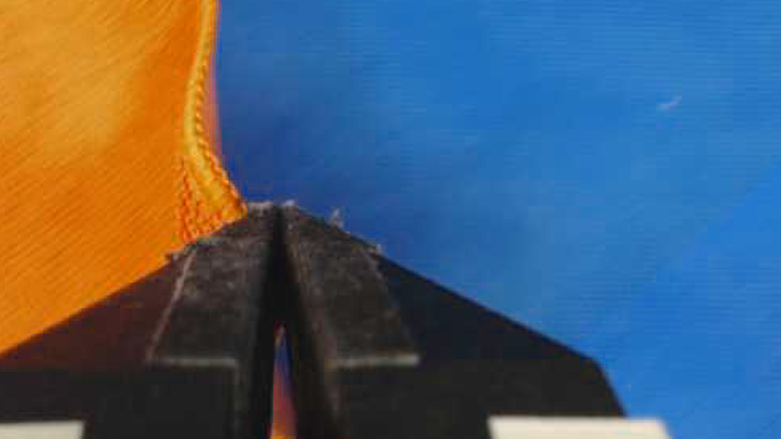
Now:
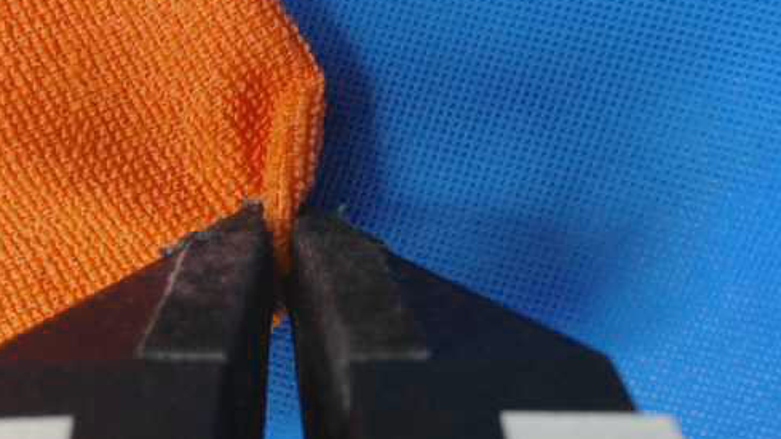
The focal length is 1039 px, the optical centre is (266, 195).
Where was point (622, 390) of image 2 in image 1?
on the gripper
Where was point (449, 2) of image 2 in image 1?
out of view
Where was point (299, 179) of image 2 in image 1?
moved
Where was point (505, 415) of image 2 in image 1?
on the gripper
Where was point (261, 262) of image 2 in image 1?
on the gripper
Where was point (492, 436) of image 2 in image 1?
on the gripper
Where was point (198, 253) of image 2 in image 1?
on the gripper
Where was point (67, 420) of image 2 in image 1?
on the gripper
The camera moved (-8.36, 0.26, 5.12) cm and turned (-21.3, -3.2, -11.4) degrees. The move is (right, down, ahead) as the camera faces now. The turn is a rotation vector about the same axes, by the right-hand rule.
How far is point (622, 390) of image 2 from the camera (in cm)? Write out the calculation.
Same point in image 1: it moves with the camera, so can't triangulate
Depth ≈ 8.2 cm
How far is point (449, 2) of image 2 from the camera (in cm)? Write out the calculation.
Same point in image 1: out of view, so can't triangulate
Depth ≈ 17.3 cm
